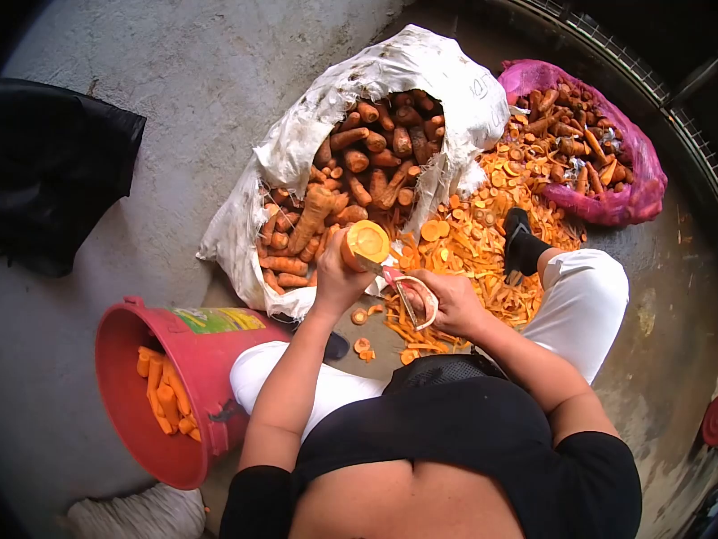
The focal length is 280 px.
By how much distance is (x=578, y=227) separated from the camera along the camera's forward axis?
0.732 m

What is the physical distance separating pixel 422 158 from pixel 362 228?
429mm

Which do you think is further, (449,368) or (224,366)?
(224,366)

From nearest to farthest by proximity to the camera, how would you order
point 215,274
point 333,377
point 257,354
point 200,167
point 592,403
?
point 592,403 < point 257,354 < point 333,377 < point 200,167 < point 215,274

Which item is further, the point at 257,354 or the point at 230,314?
the point at 230,314

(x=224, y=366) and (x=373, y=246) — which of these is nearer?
(x=373, y=246)

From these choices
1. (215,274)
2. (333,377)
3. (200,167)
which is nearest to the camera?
(333,377)

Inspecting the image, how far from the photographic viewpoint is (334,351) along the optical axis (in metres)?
0.835

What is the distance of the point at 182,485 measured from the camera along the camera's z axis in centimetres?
37.2

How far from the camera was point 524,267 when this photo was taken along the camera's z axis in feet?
2.257

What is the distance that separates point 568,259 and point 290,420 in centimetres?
50.6

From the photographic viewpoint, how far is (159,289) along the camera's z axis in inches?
27.86

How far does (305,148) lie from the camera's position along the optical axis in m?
0.680

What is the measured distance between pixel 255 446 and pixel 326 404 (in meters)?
0.147

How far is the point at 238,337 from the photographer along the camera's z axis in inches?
24.01

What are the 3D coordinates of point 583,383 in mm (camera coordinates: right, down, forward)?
(318, 158, 266)

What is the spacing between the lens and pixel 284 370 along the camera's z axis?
36.0 centimetres

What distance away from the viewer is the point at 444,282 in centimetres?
32.3

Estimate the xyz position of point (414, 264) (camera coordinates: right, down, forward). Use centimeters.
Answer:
(15.4, -1.6, 75.6)

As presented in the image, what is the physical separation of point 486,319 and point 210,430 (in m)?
0.476

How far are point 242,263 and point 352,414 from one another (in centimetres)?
63.3

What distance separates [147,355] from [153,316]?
11.18 inches

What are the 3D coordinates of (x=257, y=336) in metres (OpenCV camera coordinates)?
(-0.274, 0.178, 0.694)
